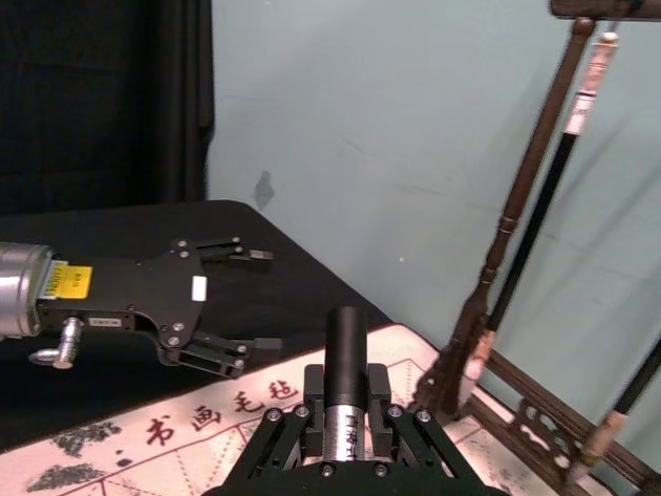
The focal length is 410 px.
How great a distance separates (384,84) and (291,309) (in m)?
0.29

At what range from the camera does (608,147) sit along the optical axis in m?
0.31

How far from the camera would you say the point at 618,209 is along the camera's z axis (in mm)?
312

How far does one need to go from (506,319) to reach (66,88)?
0.84 metres

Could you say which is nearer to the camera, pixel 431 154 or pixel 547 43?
pixel 547 43

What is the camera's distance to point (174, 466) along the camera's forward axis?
295mm

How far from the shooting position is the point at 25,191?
77.9 centimetres

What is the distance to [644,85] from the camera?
0.29 m

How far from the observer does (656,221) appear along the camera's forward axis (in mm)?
295

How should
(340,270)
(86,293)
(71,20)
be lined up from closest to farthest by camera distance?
1. (86,293)
2. (340,270)
3. (71,20)

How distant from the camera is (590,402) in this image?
345mm

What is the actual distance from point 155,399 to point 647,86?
17.57 inches

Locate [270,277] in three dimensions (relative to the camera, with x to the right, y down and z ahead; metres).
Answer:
(-0.080, 0.039, 0.552)

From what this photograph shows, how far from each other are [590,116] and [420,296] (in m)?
0.24

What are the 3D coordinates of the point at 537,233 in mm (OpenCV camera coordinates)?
(125, -9, 249)

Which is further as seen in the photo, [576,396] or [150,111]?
[150,111]

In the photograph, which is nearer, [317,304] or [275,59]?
[317,304]

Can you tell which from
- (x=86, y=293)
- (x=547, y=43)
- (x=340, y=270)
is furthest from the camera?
(x=340, y=270)

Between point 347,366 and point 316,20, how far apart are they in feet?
1.79

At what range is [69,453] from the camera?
0.29 m

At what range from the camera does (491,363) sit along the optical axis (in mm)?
297

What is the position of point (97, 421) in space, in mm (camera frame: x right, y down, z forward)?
(-183, 136, 319)

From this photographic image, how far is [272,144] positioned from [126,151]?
1.264ft
